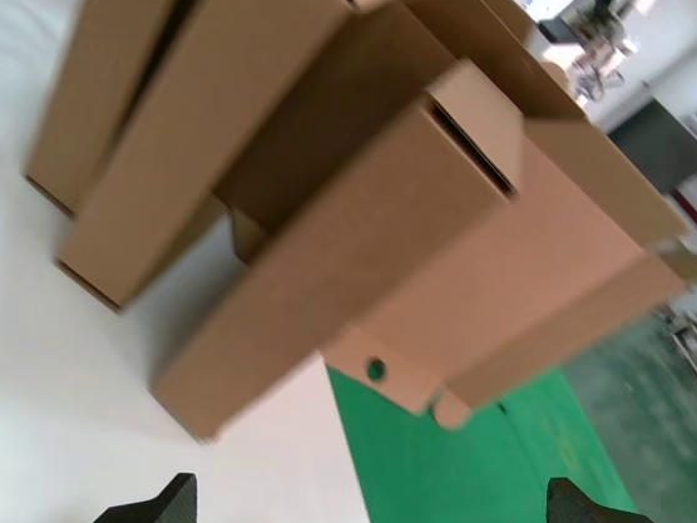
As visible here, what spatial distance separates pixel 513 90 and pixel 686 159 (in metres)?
7.398

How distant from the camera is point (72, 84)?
291 millimetres

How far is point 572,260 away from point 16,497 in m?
0.412

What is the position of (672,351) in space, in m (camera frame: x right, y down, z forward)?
(3.857, 1.076, 5.805)

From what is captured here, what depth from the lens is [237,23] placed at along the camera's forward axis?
0.710 feet

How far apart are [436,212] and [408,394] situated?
31.9 cm

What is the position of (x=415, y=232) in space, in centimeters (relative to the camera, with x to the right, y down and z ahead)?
(2.9, -1.2, 21.6)

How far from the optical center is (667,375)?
513.7cm

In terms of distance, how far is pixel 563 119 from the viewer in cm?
35.3

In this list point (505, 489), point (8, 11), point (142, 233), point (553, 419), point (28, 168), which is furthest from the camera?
point (553, 419)

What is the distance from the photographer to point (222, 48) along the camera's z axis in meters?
0.223

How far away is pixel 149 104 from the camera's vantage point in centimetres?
24.5

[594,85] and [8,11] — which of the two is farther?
[594,85]

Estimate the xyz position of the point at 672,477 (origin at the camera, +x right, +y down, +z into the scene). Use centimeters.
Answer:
(240.4, 160.0, 358.0)

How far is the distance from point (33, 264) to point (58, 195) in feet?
0.196

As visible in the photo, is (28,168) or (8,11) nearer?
(28,168)

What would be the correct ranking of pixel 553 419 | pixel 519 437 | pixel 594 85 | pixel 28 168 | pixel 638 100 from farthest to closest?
pixel 638 100
pixel 594 85
pixel 553 419
pixel 519 437
pixel 28 168

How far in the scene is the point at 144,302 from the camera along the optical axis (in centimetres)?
33.6

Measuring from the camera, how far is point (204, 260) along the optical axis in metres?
0.403

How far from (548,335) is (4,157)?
47.0 centimetres

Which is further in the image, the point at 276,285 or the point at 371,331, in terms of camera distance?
the point at 371,331

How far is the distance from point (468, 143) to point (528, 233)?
0.751ft

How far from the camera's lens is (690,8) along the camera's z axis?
20.235ft
